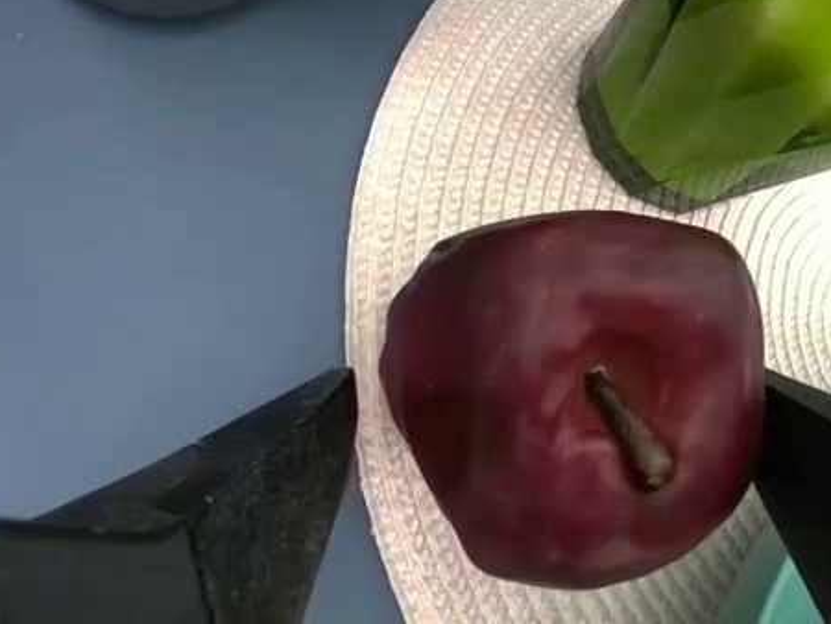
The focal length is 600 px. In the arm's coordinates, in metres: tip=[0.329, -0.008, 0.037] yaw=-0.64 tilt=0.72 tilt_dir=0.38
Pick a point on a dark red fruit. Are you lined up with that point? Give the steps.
Dark red fruit: pixel (564, 394)
Spot straight below the gripper: (542, 401)
Offset right in the picture ≈ -0.012 m (measured parallel to the ground, though from here the point appears right of the landing spot)
Offset up in the picture ≈ -0.001 m
Picture right, in the arm's axes = (cos(yaw), sin(yaw)) = (cos(-0.64), sin(-0.64)) = (0.802, -0.597)
Picture up, in the arm's axes = (-sin(yaw), cos(yaw)) = (0.597, 0.802)
Move = offset right * picture right + offset up * picture up = -0.012 * (0.802, -0.597) + (-0.001) * (0.597, 0.802) = (-0.010, 0.006) m
New position = tip + move = (0.329, -0.008) + (-0.010, 0.006) = (0.319, -0.002) m
Length of the move = sqrt((-0.010)^2 + 0.006^2) = 0.012 m
Lined up (within 0.02 m)? 0.012 < 0.02, so yes
